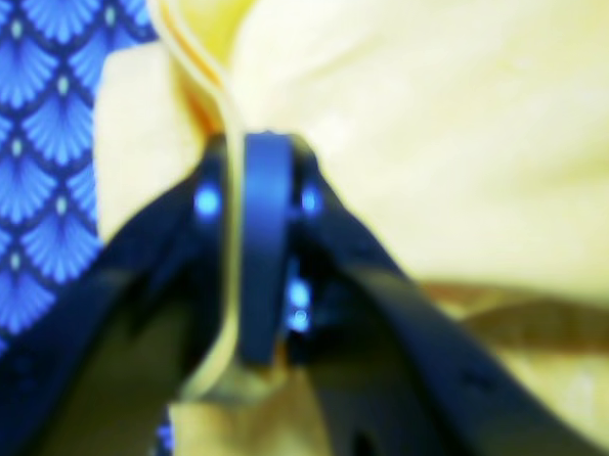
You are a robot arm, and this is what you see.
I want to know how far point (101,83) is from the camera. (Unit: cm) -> ~16.6 centimetres.
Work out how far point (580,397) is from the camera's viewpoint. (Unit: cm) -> ~15.1 centimetres.
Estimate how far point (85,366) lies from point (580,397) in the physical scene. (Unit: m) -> ~0.132 metres.
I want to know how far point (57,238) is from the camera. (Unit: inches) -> ~7.0 inches.
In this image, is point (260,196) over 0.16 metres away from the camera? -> No.
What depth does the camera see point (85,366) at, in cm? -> ~6.3 centimetres.
